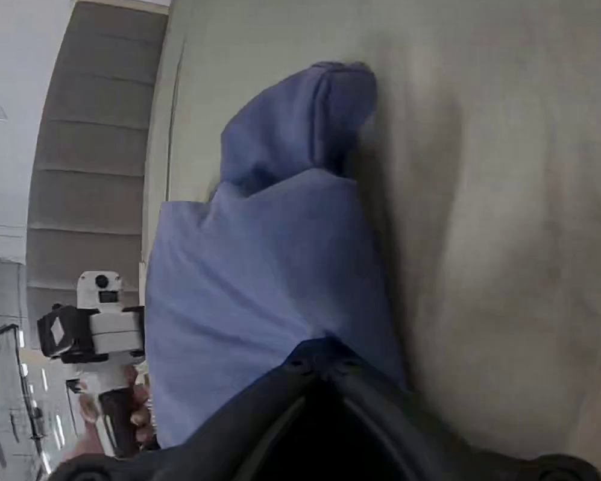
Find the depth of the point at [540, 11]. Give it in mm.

It's roughly 51 mm from the lens.

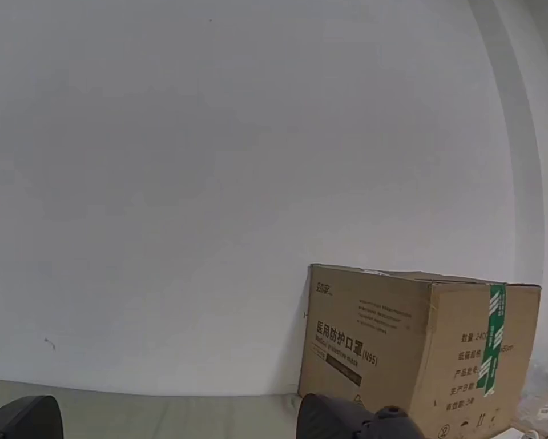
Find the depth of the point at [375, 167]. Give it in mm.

It's roughly 1305 mm from the lens.

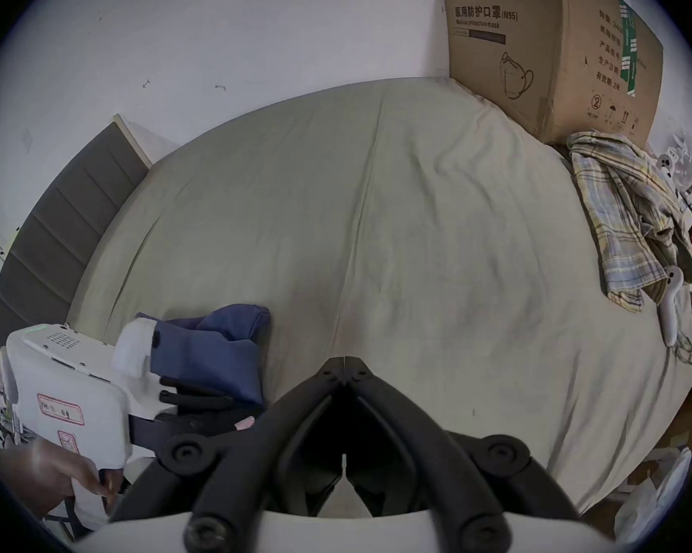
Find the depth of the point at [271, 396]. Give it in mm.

It's roughly 191 mm from the lens.

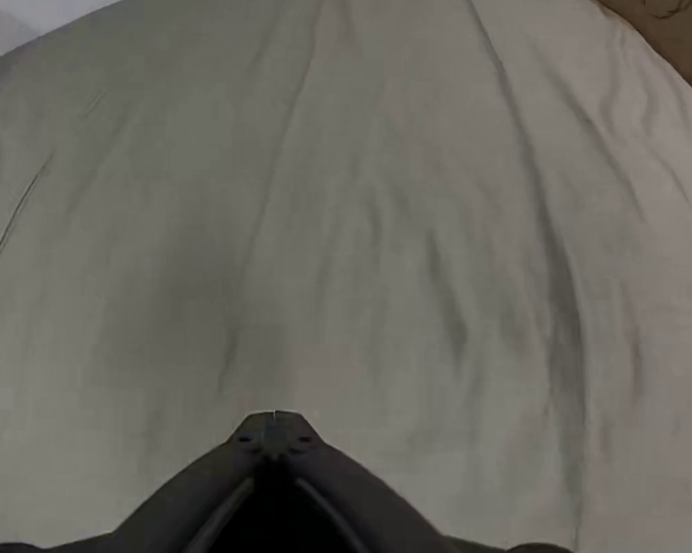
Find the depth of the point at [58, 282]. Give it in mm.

It's roughly 253 mm from the lens.

